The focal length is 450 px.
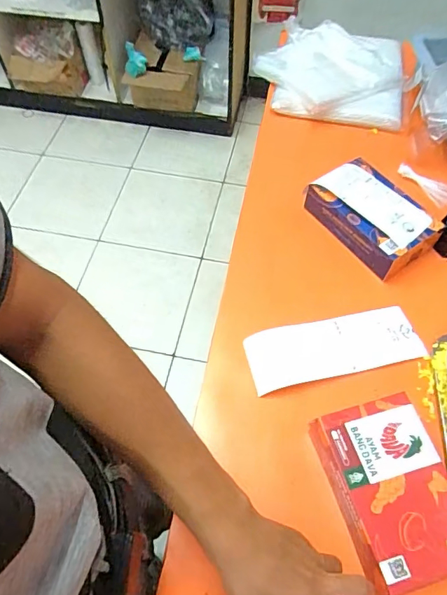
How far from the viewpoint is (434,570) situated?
1.397 feet

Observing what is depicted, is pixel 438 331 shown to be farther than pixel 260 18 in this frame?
No

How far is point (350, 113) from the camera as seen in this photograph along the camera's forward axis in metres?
0.799

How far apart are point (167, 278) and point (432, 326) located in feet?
3.780

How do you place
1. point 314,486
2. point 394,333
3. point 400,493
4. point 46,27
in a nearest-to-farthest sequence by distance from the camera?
point 400,493 → point 314,486 → point 394,333 → point 46,27

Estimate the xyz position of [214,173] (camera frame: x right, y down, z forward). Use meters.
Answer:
(-0.035, -0.495, 1.783)

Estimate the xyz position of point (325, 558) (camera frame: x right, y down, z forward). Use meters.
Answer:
(0.096, 0.246, 0.421)

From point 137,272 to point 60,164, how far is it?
1.987 feet

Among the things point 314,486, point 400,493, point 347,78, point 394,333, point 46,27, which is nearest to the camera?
point 400,493

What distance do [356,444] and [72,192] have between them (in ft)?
5.051

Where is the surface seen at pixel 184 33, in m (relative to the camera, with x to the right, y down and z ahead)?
(-0.143, -0.971, 1.646)

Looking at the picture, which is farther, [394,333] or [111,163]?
[111,163]

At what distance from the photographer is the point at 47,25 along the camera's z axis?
1.638 m

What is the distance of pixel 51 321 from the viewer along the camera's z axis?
317mm

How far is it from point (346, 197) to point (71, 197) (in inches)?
51.29

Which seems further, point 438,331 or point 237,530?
point 438,331

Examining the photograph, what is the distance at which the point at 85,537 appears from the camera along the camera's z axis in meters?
0.254

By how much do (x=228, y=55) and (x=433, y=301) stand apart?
1.428 metres

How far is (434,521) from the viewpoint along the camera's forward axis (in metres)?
0.445

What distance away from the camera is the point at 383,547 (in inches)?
17.12

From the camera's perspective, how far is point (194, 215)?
1651 millimetres

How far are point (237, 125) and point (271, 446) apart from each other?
158.6 centimetres

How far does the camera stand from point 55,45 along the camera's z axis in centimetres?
167.2
